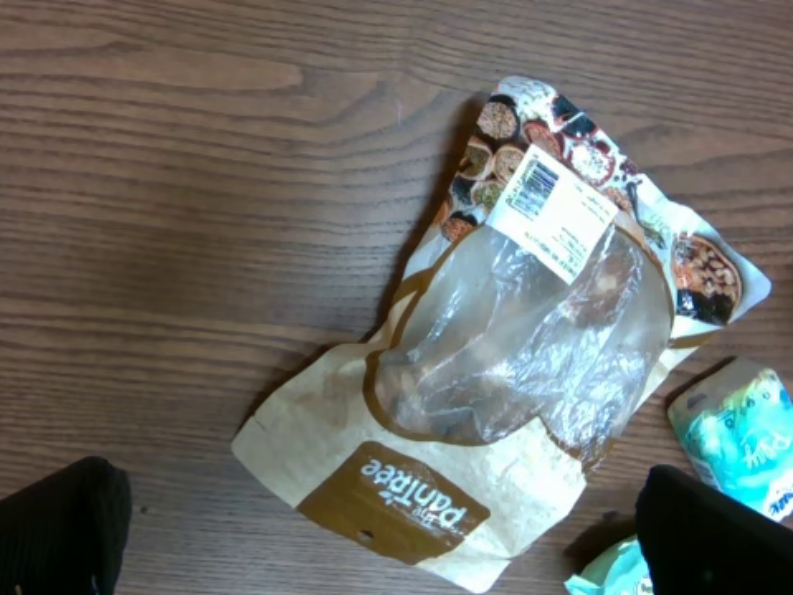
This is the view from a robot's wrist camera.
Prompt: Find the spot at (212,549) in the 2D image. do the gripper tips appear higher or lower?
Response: higher

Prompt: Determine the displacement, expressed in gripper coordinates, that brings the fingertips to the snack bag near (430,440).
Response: right 2.2 centimeters, down 7.9 centimeters, forward 10.4 centimeters

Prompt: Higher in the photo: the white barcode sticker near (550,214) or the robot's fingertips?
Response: the white barcode sticker near (550,214)

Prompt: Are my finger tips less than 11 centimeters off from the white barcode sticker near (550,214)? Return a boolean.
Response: false

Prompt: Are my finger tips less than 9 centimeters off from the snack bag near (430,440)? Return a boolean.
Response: false

